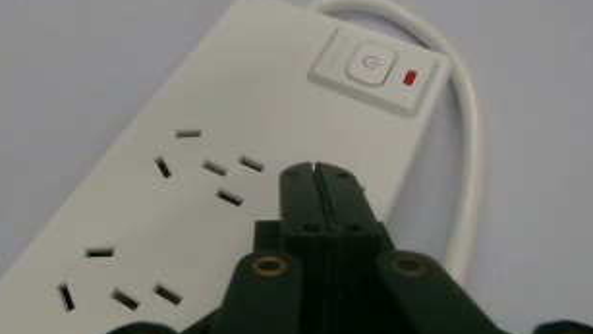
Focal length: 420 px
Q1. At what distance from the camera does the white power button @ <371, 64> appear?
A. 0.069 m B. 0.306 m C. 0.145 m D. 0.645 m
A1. C

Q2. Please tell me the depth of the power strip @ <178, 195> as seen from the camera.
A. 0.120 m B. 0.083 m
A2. A

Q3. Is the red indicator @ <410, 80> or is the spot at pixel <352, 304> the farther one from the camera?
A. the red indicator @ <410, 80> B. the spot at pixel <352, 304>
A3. A

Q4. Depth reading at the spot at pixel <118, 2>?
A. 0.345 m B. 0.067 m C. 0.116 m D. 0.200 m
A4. D

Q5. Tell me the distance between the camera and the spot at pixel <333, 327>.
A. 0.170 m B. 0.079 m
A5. B

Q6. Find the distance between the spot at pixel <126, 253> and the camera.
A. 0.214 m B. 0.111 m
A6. B

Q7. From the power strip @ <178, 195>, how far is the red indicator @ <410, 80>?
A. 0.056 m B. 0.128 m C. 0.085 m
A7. C

